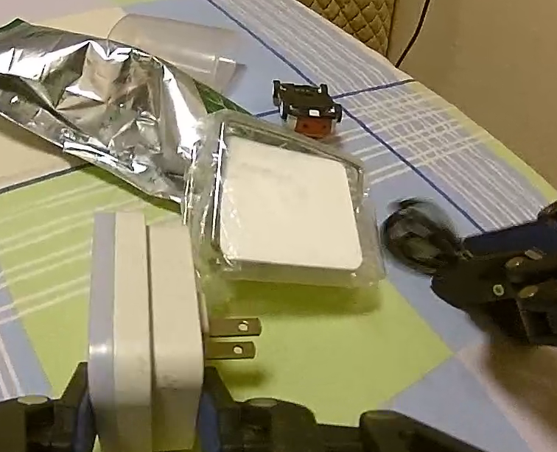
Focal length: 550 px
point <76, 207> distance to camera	24.0 centimeters
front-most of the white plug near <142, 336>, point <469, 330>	the white plug near <142, 336>
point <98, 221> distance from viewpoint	14.5 centimeters
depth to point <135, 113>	24.9 centimeters
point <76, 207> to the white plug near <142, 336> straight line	13.9 centimeters
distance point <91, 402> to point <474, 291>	16.7 centimeters
